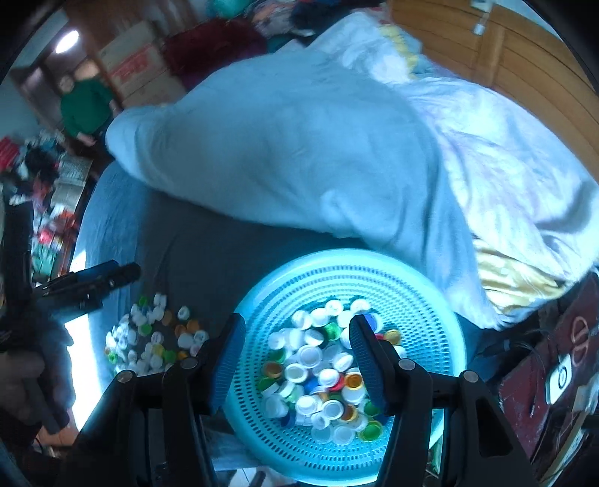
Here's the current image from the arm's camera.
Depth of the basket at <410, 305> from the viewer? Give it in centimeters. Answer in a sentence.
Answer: From the viewpoint of this photo, the basket at <410, 305> is 33.2 cm away.
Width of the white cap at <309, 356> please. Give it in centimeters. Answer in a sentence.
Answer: The real width of the white cap at <309, 356> is roughly 4.1 cm.
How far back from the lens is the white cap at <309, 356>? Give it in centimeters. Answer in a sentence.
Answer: The white cap at <309, 356> is at a depth of 36.1 cm.
